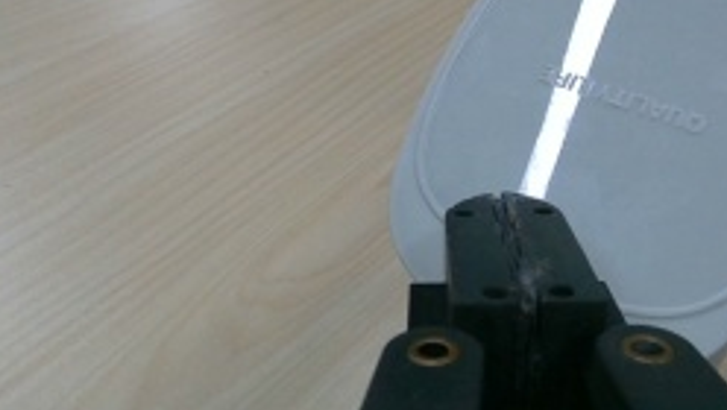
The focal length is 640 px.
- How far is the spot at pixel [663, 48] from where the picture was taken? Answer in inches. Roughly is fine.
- 5 in
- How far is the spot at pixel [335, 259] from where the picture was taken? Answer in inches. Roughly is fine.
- 11 in
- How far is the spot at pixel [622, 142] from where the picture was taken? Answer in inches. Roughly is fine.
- 5 in
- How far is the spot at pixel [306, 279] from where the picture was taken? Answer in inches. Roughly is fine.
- 10 in
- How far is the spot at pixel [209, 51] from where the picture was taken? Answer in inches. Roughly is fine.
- 16 in
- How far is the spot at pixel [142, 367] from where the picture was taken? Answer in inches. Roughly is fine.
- 9 in
